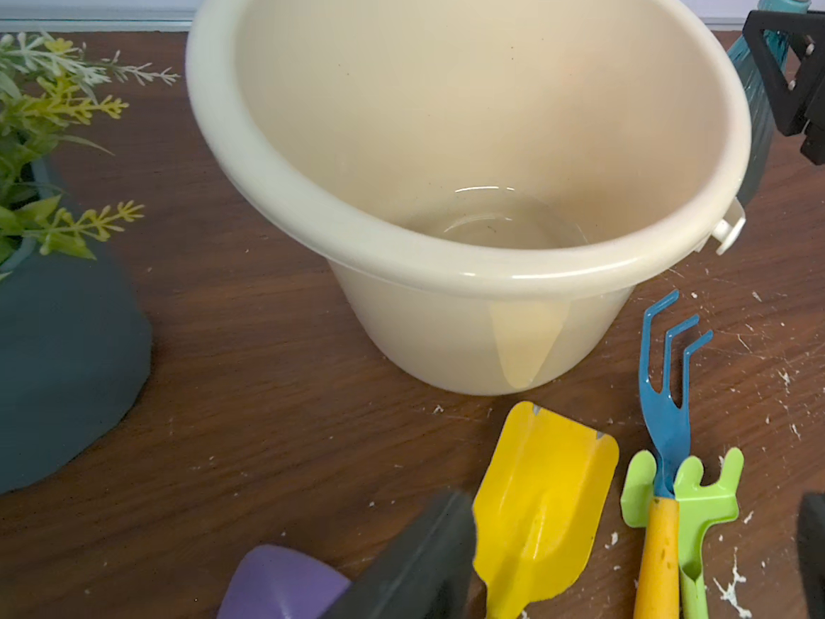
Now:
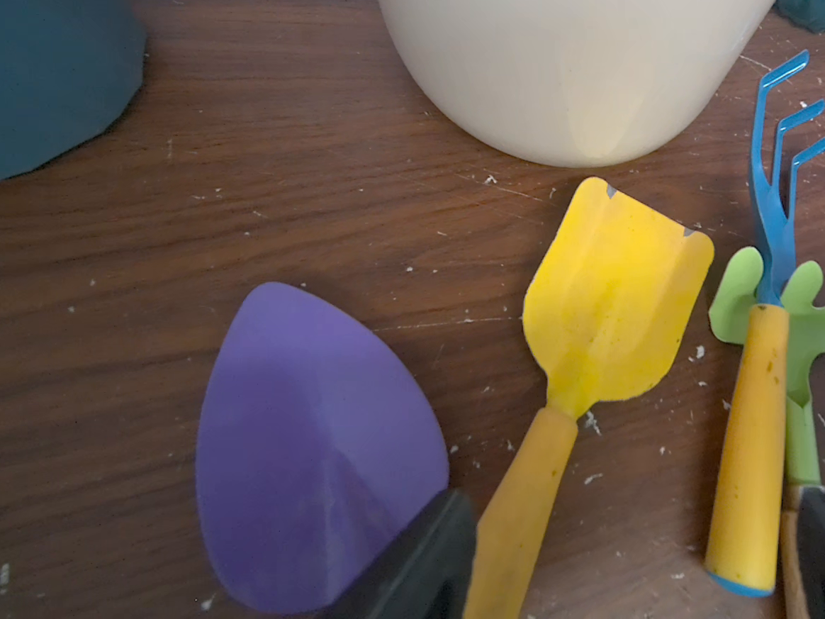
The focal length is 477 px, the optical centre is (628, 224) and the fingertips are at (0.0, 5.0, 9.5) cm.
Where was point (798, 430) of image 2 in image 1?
[691, 602]
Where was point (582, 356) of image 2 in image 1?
[516, 560]
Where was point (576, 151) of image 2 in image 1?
[506, 385]
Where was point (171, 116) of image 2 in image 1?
[172, 396]
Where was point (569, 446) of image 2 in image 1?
out of view
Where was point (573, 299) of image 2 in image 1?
[507, 511]
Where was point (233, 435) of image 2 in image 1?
out of view
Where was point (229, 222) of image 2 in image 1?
[220, 486]
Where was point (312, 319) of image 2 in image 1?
[294, 574]
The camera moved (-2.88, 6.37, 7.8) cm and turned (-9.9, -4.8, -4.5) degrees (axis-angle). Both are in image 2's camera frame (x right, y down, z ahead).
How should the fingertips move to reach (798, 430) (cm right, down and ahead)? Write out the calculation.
Match in image 1: (691, 602)
Lens distortion: small
With the camera's turn undone = (691, 602) rotated by (9.9, 4.8, 4.5) degrees = (699, 491)
Parallax in x = 699 - 798 = -99 px
Pixels from centre = 699 - 628 = 71 px
Depth = (focal length * move right - pixels from centre * move ahead) / parallax = (477 * (-2.88) - 71 * 7.8) / (-99) = (-1373.76 - 553.8) / (-99) = -1927.56 / (-99) = 19.5 cm
Right of the camera ≈ 6.9 cm
Down from the camera ≈ 7.8 cm
Offset = (right, down, depth) - fingertips = (6.9, 7.8, 19.5) - (0.0, 5.0, 9.5) = (6.9, 2.8, 10.0) cm
If I closed now, would that point be between the fingertips? no
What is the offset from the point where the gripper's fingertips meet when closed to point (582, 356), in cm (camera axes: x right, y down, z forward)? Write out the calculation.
Match in image 1: (516, 560)
Lens distortion: small, but non-square pixels can throw off triangulation
Depth ≈ 19.8 cm
Right of the camera ≈ -1.9 cm
Down from the camera ≈ 5.1 cm
Offset = (right, down, depth) - fingertips = (-1.9, 5.1, 19.8) - (0.0, 5.0, 9.5) = (-1.9, 0.1, 10.3) cm
If I closed now, would that point be between the fingertips? no
